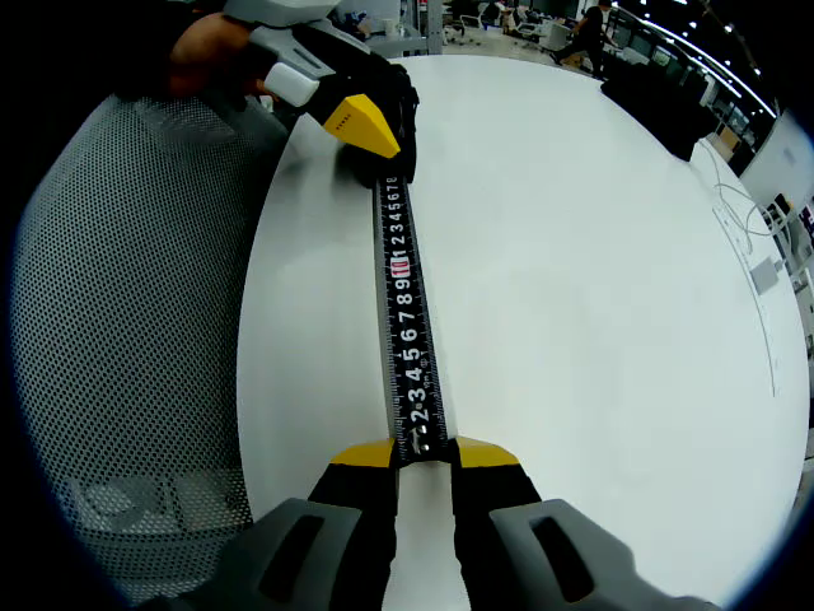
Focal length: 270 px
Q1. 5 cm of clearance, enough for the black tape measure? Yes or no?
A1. yes

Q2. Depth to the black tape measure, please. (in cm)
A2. The camera is separated from the black tape measure by 13.0 cm.

